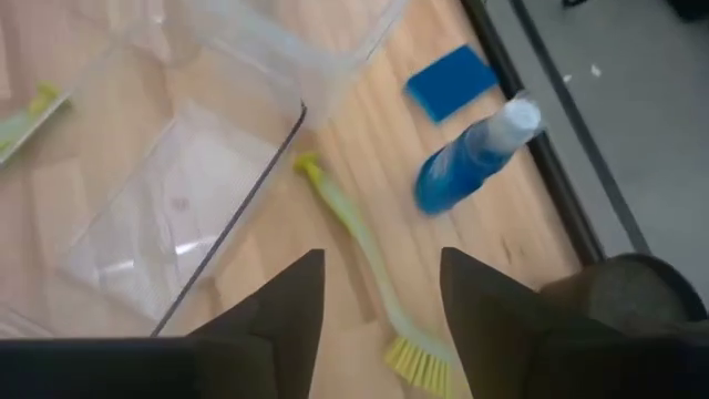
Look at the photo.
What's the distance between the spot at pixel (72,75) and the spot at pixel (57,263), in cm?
Approx. 19.1 cm.
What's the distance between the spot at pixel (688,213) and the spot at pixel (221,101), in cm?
Approx. 193.2 cm.
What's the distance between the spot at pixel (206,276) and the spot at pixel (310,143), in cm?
Approx. 17.1 cm.
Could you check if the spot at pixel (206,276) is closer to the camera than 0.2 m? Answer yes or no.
No.
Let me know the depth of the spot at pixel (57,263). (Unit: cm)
Approx. 31.8 cm.
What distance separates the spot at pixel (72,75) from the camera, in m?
Approx. 0.365 m.
